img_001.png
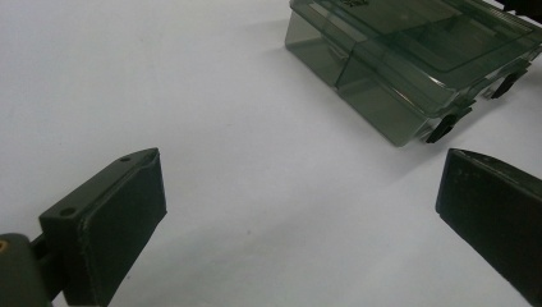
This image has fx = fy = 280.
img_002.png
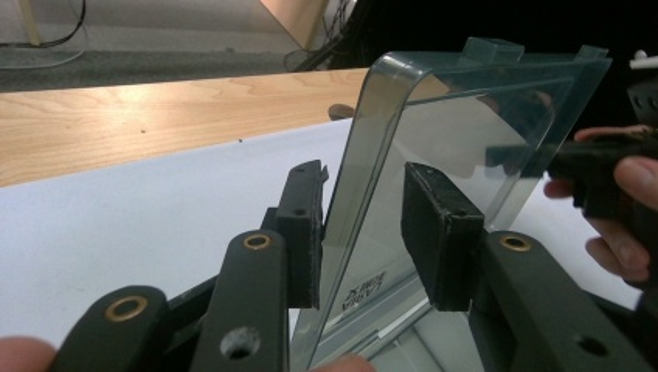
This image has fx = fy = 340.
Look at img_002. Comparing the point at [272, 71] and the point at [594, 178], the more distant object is the point at [272, 71].
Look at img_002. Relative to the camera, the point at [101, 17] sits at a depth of 141 cm.
